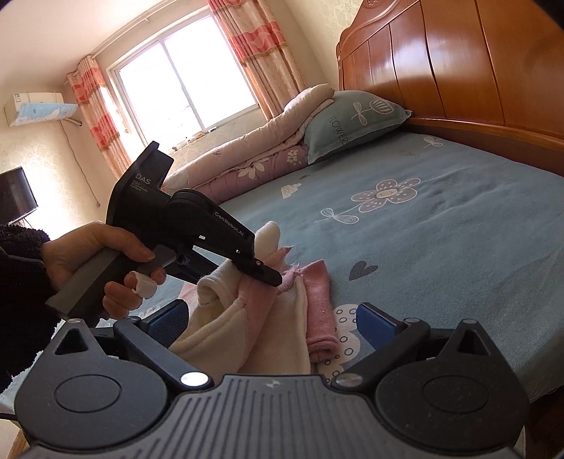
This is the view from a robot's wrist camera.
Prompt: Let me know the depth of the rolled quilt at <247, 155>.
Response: 1079 millimeters.

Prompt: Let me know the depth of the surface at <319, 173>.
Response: 859 millimeters.

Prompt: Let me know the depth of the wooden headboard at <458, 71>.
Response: 438 millimeters.

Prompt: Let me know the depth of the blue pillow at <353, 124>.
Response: 855 millimeters.

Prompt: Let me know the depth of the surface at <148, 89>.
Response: 2334 millimeters.

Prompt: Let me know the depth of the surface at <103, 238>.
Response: 170 millimeters.

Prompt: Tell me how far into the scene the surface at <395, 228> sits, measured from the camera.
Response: 389 millimeters.

